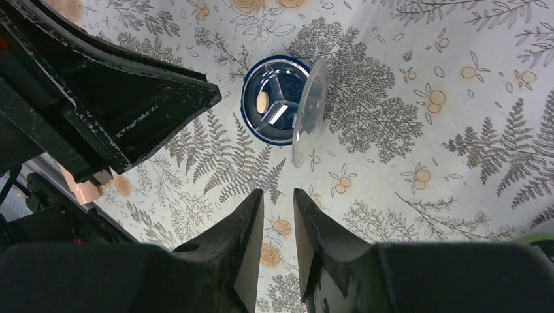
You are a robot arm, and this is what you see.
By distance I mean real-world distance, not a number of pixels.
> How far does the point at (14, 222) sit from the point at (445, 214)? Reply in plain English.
Straight line: 0.504 meters.
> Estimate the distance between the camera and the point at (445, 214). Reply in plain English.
Approximately 0.219 meters.
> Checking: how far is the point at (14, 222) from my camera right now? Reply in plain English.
0.369 meters.
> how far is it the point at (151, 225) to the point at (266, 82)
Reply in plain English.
Approximately 0.247 meters.
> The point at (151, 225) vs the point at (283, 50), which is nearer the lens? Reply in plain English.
The point at (283, 50) is nearer.
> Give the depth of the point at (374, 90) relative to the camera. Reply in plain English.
The point at (374, 90) sits about 0.219 meters away.
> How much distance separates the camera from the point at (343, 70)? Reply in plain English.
The camera is 0.226 meters from the point at (343, 70).
